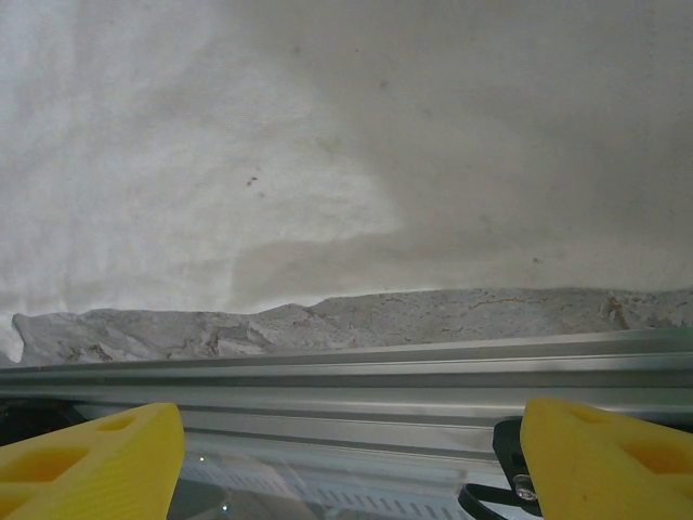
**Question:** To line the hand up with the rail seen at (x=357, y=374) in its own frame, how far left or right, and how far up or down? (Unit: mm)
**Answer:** 4 mm right / 73 mm down

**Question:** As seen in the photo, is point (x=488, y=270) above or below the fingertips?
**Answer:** above

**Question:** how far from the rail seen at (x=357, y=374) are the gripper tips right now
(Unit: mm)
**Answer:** 125 mm

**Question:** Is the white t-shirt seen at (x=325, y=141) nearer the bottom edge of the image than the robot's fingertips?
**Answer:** no

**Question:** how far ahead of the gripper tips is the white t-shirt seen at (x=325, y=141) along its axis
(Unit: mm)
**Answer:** 72 mm

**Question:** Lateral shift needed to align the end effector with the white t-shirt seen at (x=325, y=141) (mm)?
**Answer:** 8 mm left

